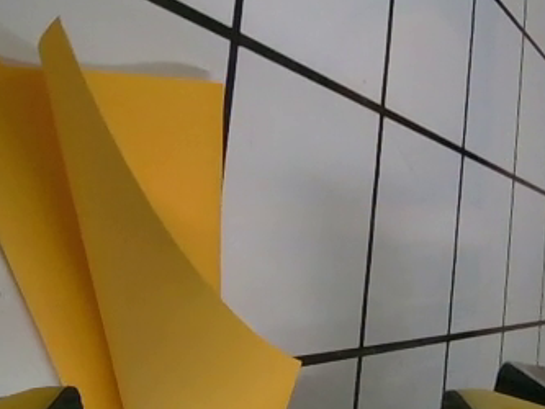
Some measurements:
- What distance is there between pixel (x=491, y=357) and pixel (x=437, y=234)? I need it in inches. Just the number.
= 5.1
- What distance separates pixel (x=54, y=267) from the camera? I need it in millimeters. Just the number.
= 143
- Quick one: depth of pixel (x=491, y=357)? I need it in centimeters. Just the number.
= 41.3
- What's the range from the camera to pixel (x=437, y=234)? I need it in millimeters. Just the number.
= 329
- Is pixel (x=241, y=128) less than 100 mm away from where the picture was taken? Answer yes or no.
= no
